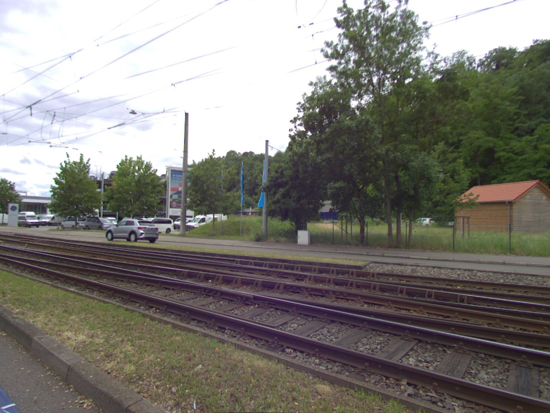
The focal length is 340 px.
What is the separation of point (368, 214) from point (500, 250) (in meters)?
7.04

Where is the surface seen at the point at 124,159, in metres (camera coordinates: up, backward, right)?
(5.11, -37.46, -16.88)

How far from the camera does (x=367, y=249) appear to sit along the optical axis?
850 inches

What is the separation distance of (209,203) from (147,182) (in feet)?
29.4

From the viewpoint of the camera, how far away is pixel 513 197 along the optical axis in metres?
30.4

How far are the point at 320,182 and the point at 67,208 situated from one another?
115 feet

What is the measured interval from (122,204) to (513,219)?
3640cm

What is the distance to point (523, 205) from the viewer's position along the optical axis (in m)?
30.5

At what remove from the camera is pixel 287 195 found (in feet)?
84.2

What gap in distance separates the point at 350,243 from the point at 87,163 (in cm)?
3731

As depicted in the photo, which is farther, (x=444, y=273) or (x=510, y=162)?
(x=510, y=162)

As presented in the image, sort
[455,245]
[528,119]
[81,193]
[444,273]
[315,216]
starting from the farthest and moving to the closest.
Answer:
1. [528,119]
2. [81,193]
3. [315,216]
4. [455,245]
5. [444,273]

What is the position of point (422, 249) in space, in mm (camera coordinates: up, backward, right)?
(-2415, -20782, 8617)

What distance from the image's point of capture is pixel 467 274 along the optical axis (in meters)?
10.4

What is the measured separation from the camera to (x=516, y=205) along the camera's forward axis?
3025 centimetres

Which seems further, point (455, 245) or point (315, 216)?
point (315, 216)

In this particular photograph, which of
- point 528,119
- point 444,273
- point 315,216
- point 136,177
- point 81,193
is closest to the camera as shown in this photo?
point 444,273

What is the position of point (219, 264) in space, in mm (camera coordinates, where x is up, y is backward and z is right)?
(-1934, -11647, -1915)

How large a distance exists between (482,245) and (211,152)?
851 inches

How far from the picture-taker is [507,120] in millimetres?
52366

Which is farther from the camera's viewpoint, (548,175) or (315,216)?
(548,175)

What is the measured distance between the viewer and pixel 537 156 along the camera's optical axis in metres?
44.6

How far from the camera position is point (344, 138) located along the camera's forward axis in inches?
704
